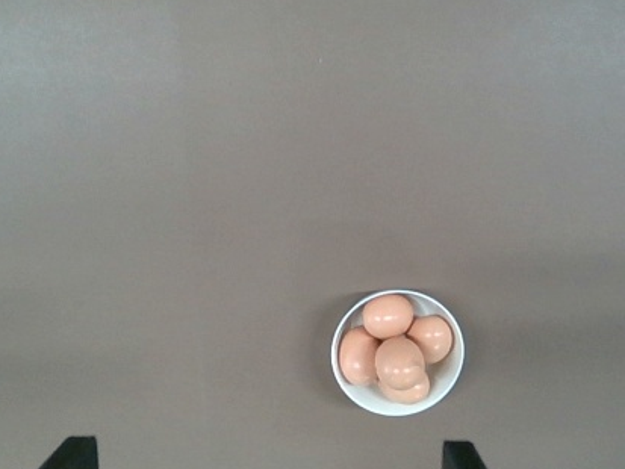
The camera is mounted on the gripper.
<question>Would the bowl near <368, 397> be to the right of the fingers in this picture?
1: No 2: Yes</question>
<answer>2: Yes</answer>
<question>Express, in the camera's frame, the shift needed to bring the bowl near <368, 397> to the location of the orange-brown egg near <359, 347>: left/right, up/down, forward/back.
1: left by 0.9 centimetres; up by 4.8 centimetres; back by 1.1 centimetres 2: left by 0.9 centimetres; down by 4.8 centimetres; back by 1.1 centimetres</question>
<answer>1: left by 0.9 centimetres; up by 4.8 centimetres; back by 1.1 centimetres</answer>
